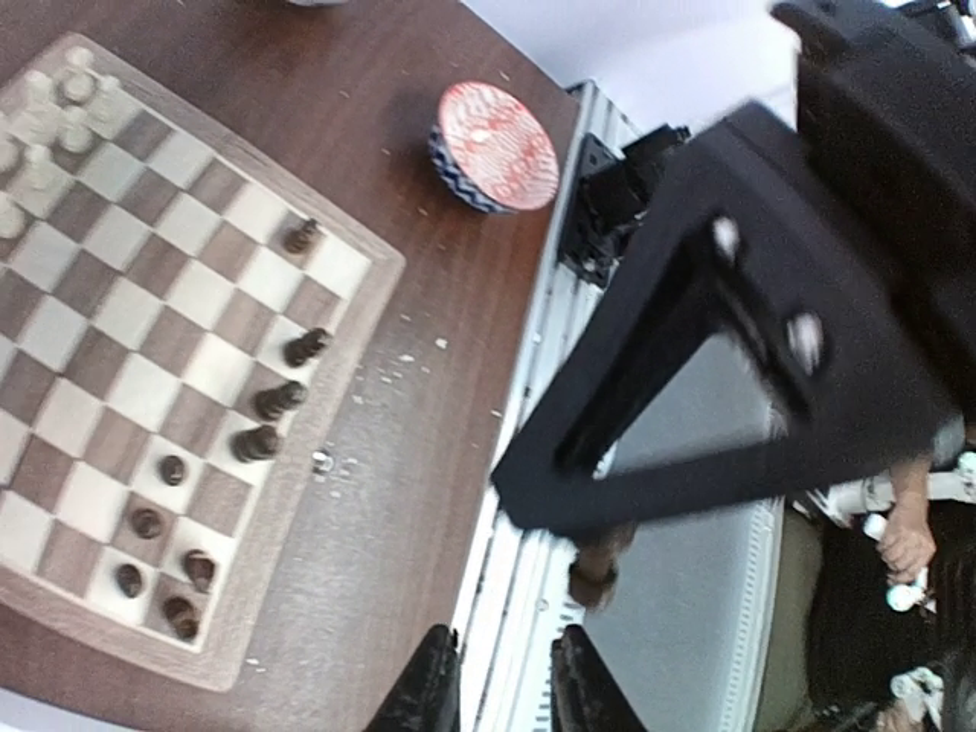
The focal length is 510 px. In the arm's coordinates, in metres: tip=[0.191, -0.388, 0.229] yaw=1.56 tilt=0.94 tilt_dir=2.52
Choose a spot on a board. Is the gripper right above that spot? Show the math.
Board: at (157, 296)
Where the gripper would land: (275, 566)
Offset right in the image ≈ -0.083 m
Offset up in the image ≈ 0.130 m
Image right, in the arm's axes = (cos(yaw), sin(yaw)) = (cos(1.56), sin(1.56)) = (0.011, 1.000)
Image up, in the arm's axes = (-sin(yaw), cos(yaw)) = (-1.000, 0.011)
Move = offset right · image right + offset up · image up = -0.083 · (0.011, 1.000) + 0.130 · (-1.000, 0.011) = (-0.131, -0.082) m
Goal = tip + move = (0.191, -0.388) + (-0.131, -0.082) = (0.060, -0.470) m
Distance to move = √((-0.131)² + (-0.082)²) = 0.155 m
Lined up (within 0.02 m)? 0.155 ≥ 0.02, so no
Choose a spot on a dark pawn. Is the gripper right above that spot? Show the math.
Dark pawn: at (307, 346)
Where the gripper would land: (275, 566)
Offset right in the image ≈ -0.002 m
Offset up in the image ≈ 0.111 m
Image right, in the arm's axes = (cos(yaw), sin(yaw)) = (cos(1.56), sin(1.56)) = (0.011, 1.000)
Image up, in the arm's axes = (-sin(yaw), cos(yaw)) = (-1.000, 0.011)
Move = offset right · image right + offset up · image up = -0.002 · (0.011, 1.000) + 0.111 · (-1.000, 0.011) = (-0.111, -0.001) m
Goal = tip + move = (0.191, -0.388) + (-0.111, -0.001) = (0.080, -0.389) m
Distance to move = √((-0.111)² + (-0.001)²) = 0.111 m
Lined up (within 0.02 m)? 0.111 ≥ 0.02, so no
